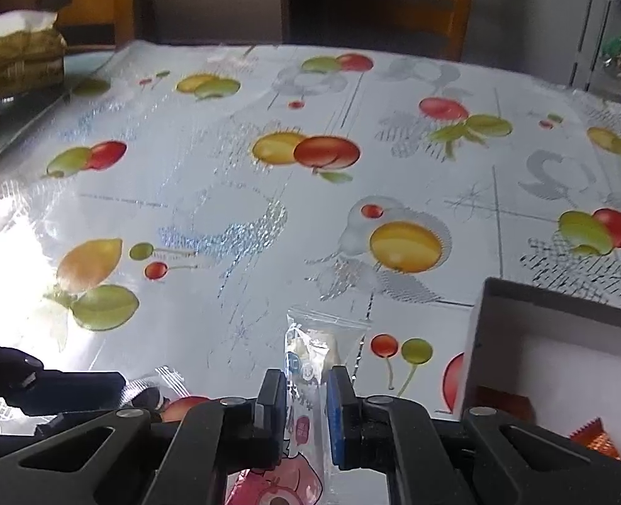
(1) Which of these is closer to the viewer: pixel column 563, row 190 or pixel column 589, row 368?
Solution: pixel column 589, row 368
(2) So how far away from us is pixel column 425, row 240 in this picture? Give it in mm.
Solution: around 353 millimetres
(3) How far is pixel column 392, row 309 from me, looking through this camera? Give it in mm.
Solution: around 307 millimetres
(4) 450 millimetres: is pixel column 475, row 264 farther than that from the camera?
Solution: no
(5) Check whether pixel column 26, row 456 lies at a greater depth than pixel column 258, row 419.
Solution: no
